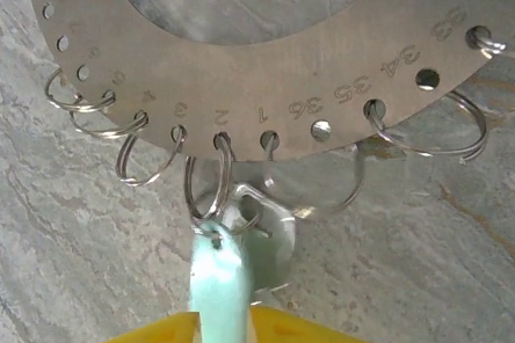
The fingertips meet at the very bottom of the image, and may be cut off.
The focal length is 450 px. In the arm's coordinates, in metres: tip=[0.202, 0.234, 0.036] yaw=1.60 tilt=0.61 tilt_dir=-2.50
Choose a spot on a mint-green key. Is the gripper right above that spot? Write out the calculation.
Mint-green key: at (223, 284)
Where the gripper would land: (238, 321)
Gap right in the picture ≈ -0.003 m
Gap up in the picture ≈ 0.009 m
Picture right, in the arm's axes = (cos(yaw), sin(yaw)) = (cos(1.60), sin(1.60)) = (-0.029, 1.000)
Picture up, in the arm's axes = (-sin(yaw), cos(yaw)) = (-1.000, -0.029)
Move = gap right * picture right + gap up * picture up = -0.003 * (-0.029, 1.000) + 0.009 * (-1.000, -0.029) = (-0.009, -0.003) m
Goal = tip + move = (0.202, 0.234) + (-0.009, -0.003) = (0.193, 0.231) m
Length of the move = sqrt((-0.009)^2 + (-0.003)^2) = 0.009 m
Lined up (within 0.02 m)? 0.009 < 0.02, so yes
